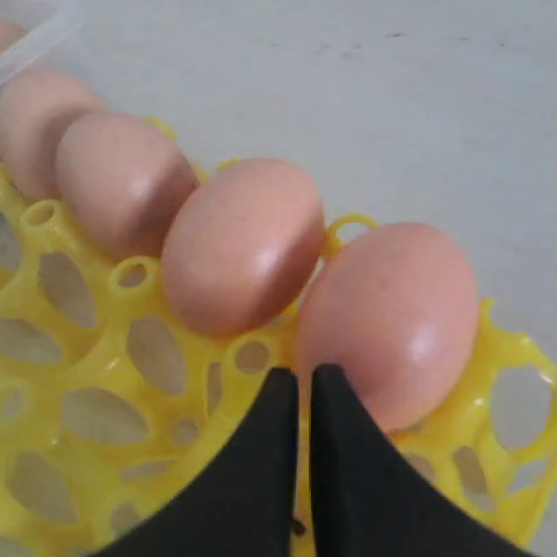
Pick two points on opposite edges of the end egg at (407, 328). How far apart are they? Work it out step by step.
Actual size ≈ 4.1 cm
Edge pixels: (323, 270), (464, 367)
Size in pixels = sqrt((464 - 323)^2 + (367 - 270)^2) = 171 px
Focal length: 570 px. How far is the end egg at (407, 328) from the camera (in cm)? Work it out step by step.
Distance = focal length * actual size / size in pixels = 570 * 4.1 / 171 = 13.7 cm
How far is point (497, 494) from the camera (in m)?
0.15
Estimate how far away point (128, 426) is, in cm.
19.2
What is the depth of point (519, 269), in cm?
21.2
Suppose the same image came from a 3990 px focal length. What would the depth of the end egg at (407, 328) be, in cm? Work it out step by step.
Distance = focal length * actual size / size in pixels = 3990 * 4.1 / 171 = 95.7 cm
